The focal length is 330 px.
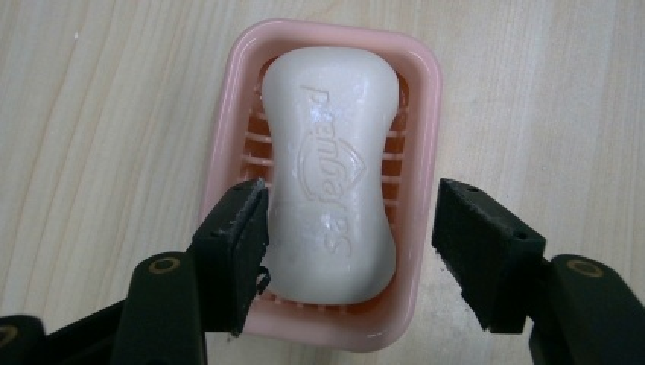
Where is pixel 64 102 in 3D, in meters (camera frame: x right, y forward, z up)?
(-0.132, 0.167, 0.041)

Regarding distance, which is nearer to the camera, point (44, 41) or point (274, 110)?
point (274, 110)

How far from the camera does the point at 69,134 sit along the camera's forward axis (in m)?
0.167

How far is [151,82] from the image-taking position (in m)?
0.165

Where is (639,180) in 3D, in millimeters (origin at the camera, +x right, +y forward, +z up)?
(148, 153, 1)

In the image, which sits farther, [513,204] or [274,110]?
[513,204]

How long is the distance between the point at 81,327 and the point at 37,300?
141 mm

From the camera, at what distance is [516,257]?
0.224 feet

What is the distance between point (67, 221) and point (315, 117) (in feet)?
0.464

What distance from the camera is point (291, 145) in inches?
4.39

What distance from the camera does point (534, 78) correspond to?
6.22 inches

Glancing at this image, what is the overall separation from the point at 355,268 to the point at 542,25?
0.497 ft

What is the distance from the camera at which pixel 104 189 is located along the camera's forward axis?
16.4 centimetres

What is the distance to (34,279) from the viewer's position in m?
0.162

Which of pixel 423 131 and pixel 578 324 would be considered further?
pixel 423 131

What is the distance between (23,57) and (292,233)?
17.6 centimetres

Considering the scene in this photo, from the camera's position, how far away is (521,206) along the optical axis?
154 millimetres

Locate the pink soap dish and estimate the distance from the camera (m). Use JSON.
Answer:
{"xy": [228, 137], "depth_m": 0.132}
